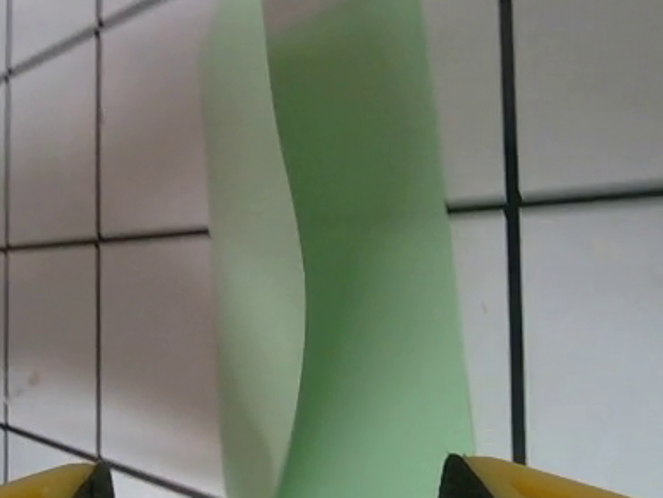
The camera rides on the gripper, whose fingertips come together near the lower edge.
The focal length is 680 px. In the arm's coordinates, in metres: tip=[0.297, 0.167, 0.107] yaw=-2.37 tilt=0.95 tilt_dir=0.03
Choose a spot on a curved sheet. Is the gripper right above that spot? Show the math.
Curved sheet: at (350, 342)
Spot straight below the gripper: (571, 418)
Offset right in the picture ≈ -0.065 m
Offset up in the picture ≈ 0.017 m
Picture right, in the arm's axes = (cos(yaw), sin(yaw)) = (cos(-2.37), sin(-2.37)) = (-0.717, -0.697)
Picture up, in the arm's axes = (-sin(yaw), cos(yaw)) = (0.697, -0.717)
Move = offset right · picture right + offset up · picture up = -0.065 · (-0.717, -0.697) + 0.017 · (0.697, -0.717) = (0.058, 0.033) m
Target = tip + move = (0.297, 0.167) + (0.058, 0.033) = (0.355, 0.200) m
Distance to move = √(0.058² + 0.033²) = 0.067 m
Lined up (within 0.02 m)? 0.067 ≥ 0.02, so no
